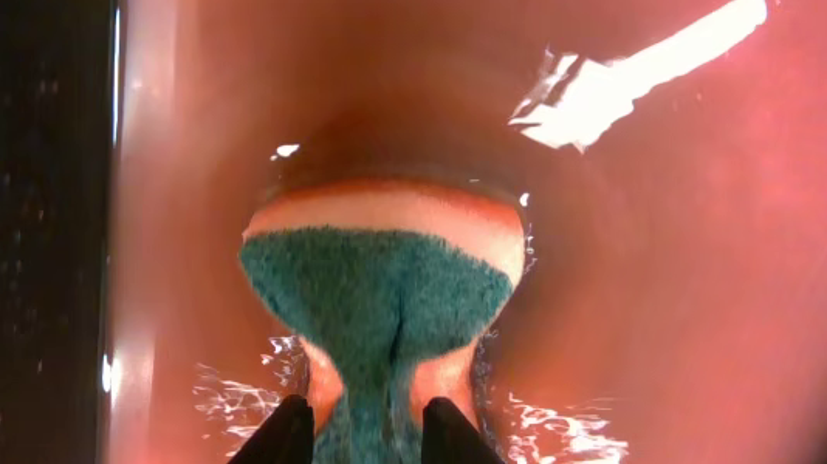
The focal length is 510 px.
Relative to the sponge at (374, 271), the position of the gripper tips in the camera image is lower.
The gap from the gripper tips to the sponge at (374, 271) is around 1.3 in.
